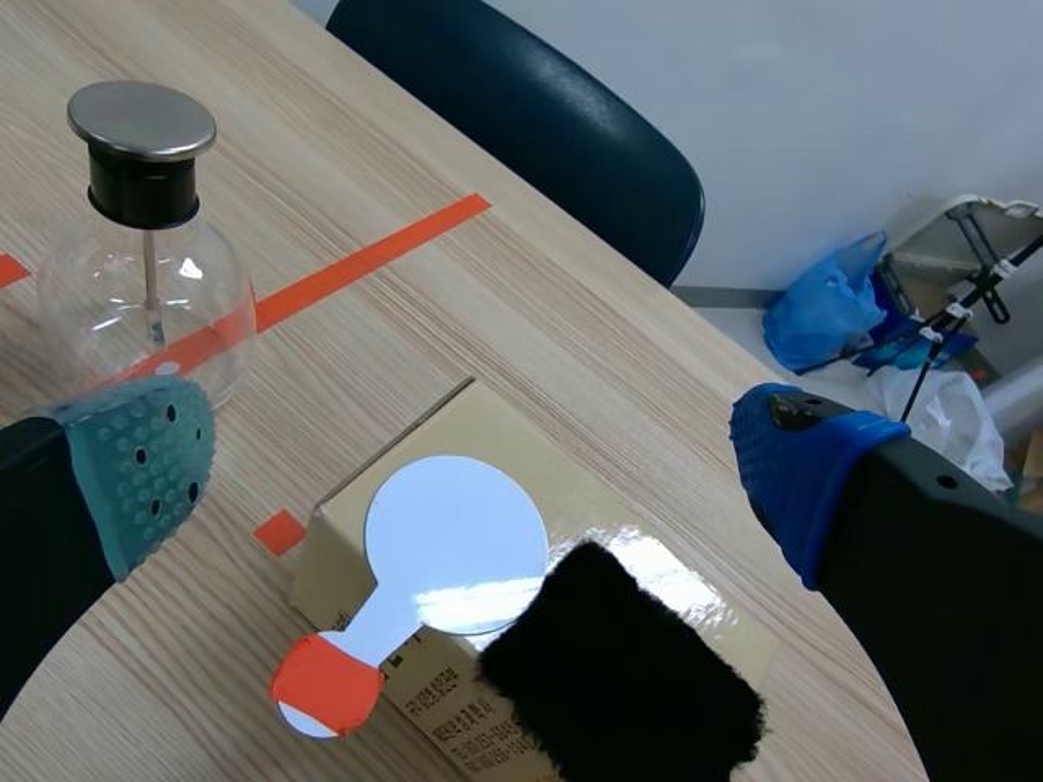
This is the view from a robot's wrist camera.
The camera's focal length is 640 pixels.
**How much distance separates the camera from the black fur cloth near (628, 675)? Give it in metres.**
Depth: 0.221 m.

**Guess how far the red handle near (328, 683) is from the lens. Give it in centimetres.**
Roughly 19.2 cm from the viewpoint.

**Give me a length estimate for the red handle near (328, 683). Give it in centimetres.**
Estimated 3.1 cm.

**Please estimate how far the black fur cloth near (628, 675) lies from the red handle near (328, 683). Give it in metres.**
They're about 0.100 m apart.

